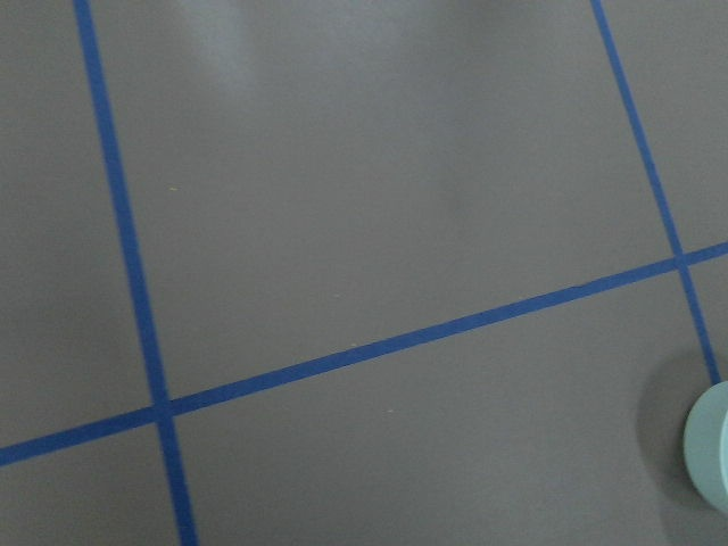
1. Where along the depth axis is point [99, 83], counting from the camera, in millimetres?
Point [99, 83] sits about 341 millimetres away.
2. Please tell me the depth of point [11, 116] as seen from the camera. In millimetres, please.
Its depth is about 326 millimetres.
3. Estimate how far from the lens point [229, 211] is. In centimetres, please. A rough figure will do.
Approximately 35 centimetres.
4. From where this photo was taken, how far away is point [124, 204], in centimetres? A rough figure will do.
34 centimetres, roughly.
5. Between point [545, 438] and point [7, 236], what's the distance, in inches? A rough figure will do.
About 15 inches.
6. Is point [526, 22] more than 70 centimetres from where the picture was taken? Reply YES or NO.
NO.
